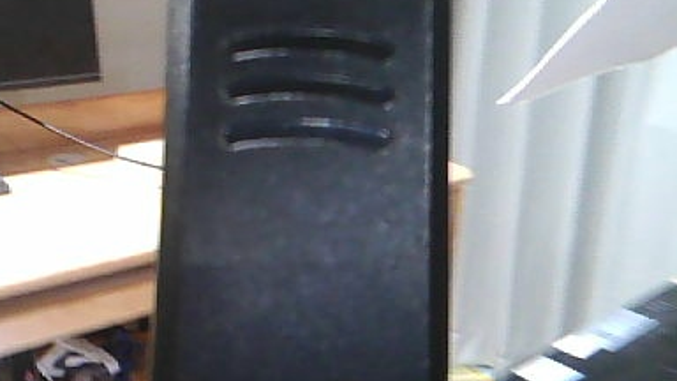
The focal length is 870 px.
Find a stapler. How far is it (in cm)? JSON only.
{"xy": [302, 314], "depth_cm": 9.9}
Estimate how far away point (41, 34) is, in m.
1.35
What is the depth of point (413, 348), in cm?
9.8
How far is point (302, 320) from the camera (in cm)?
9.9
